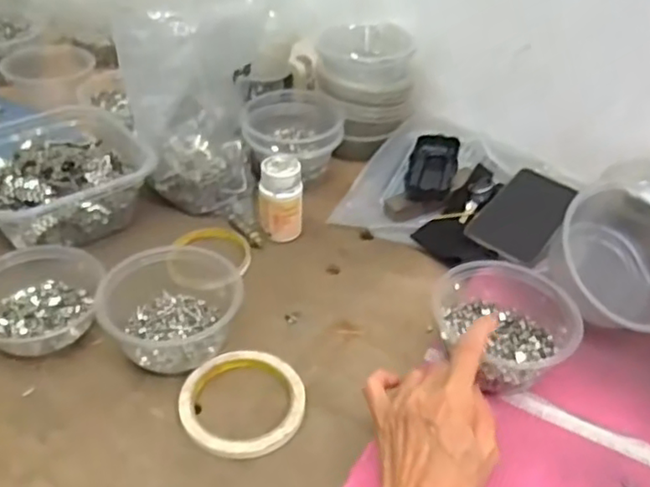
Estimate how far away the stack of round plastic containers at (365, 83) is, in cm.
78.2
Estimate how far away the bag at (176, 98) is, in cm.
67.7
